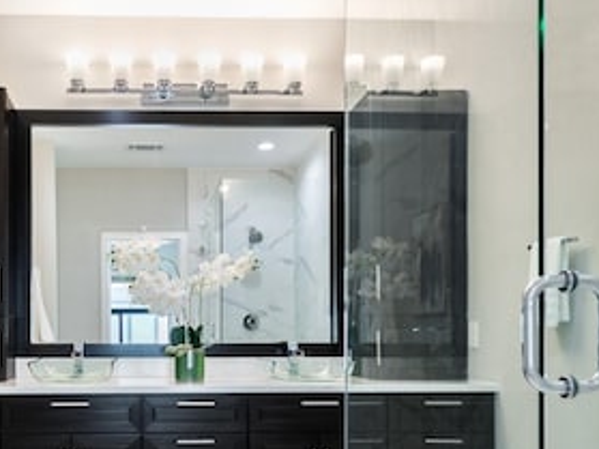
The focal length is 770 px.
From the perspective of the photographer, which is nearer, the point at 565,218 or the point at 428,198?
the point at 565,218

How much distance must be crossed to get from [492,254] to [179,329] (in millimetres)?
2112

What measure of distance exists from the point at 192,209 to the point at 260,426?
1183 mm

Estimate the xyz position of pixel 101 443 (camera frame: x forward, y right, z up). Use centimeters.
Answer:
(317, -85, -95)

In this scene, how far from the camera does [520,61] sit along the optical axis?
6.32 ft

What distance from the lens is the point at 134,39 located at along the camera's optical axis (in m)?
4.00

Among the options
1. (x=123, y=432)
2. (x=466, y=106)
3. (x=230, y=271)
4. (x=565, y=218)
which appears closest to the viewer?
(x=565, y=218)

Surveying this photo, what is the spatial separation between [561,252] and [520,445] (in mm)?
430

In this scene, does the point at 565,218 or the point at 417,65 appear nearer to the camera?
the point at 565,218

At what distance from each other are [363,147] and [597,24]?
69 cm

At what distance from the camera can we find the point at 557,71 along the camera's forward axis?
1854 millimetres

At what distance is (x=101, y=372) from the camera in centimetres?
356

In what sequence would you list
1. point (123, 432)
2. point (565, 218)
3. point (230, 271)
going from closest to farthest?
point (565, 218) < point (123, 432) < point (230, 271)

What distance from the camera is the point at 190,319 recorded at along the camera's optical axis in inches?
151

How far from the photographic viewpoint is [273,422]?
3.34 m

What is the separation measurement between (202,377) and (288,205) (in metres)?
0.99

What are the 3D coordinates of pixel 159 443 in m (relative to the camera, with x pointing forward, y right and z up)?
(3.23, -0.60, -0.95)

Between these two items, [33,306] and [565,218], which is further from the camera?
[33,306]

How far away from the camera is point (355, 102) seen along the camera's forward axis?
254 cm

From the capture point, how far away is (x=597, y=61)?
6.90 feet

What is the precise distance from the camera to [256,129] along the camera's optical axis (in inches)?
159

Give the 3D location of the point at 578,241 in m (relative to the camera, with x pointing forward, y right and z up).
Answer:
(1.83, 0.60, -0.05)

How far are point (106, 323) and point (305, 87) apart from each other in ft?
5.23
